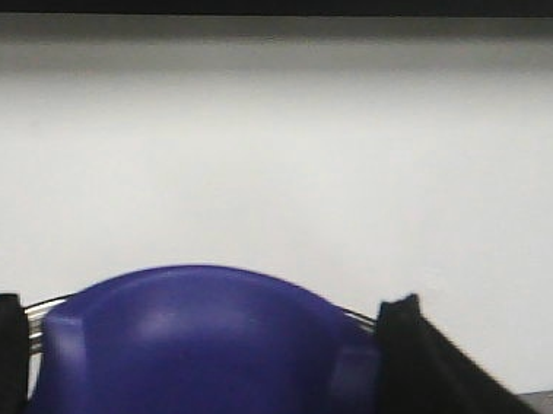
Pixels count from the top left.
Operator: the depth at the surface at (461,133) in cm?
Robot: 46.6 cm.
Operator: I need to know: is the surface at (188,185) over 70 cm from the camera? Write 1 for yes and 0 for no.
Robot: 0
Operator: Estimate depth: the surface at (482,213). [cm]
Robot: 49.8 cm.
Operator: How much distance lies between the surface at (16,69) and the surface at (461,133), point to point in cm?
Robot: 27.3 cm.
